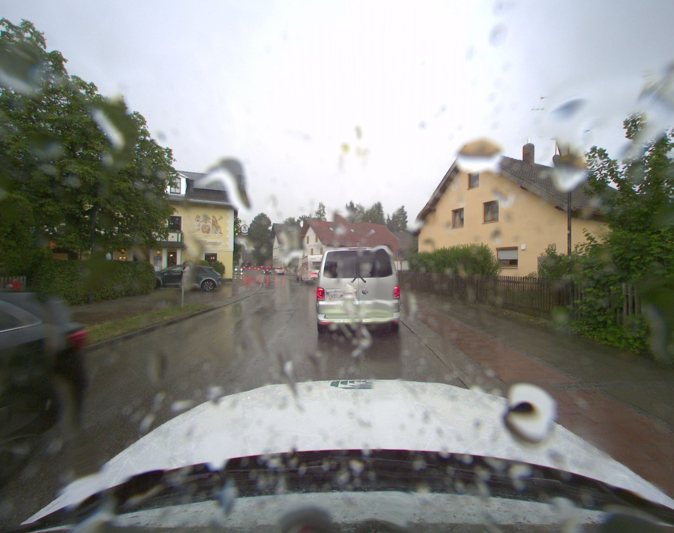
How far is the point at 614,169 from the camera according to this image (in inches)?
200

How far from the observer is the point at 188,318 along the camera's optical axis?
1042cm

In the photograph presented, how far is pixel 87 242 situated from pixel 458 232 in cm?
1903

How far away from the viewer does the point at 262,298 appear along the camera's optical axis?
15836 millimetres

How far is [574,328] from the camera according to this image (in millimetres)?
5936

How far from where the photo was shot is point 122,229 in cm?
1372

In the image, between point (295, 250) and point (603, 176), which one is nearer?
point (603, 176)

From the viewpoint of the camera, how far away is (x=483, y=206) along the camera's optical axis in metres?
17.3

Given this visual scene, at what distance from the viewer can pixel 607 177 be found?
5.48 metres

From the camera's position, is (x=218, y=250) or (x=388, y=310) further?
(x=218, y=250)

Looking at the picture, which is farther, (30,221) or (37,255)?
(37,255)

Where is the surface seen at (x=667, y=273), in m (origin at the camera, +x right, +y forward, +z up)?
(4.80, 4.16, -0.11)

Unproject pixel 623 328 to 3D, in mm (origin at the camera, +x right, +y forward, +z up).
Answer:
(4881, 4919, -1052)

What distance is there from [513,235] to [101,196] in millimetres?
17997

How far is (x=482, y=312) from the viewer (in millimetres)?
8719

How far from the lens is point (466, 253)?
1137 cm

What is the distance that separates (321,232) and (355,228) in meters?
7.42

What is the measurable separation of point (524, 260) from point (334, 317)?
12.9 m

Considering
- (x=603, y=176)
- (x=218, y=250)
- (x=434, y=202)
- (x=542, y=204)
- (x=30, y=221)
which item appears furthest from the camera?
(x=218, y=250)

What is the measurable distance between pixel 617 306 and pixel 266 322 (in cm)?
781

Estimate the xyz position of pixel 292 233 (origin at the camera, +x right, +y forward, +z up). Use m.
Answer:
(-10.81, 75.20, 8.05)

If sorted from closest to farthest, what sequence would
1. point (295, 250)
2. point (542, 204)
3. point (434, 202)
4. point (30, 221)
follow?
1. point (30, 221)
2. point (542, 204)
3. point (434, 202)
4. point (295, 250)

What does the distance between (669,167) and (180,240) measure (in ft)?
87.0
